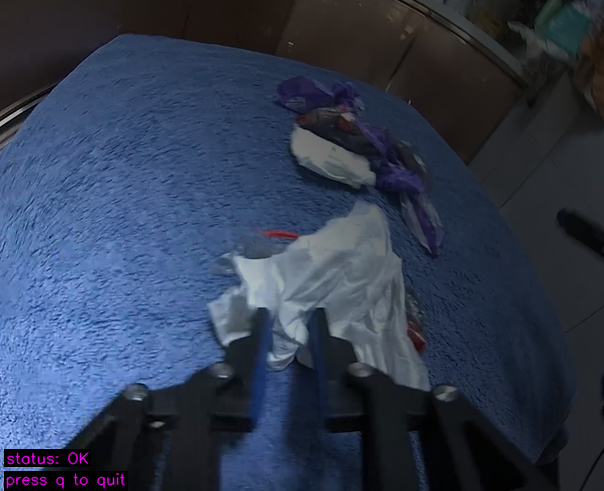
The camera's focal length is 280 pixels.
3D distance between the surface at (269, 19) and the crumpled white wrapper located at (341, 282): 95.8cm
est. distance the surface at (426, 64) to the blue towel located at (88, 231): 109.8cm
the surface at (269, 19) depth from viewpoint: 70.6cm
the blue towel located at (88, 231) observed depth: 12.0cm
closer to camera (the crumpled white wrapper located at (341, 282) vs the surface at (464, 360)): The crumpled white wrapper located at (341, 282)
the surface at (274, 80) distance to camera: 32.2cm
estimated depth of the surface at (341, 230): 14.1cm
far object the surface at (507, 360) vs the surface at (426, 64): The surface at (426, 64)
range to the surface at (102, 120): 17.0cm
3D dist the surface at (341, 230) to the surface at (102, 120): 20.5cm
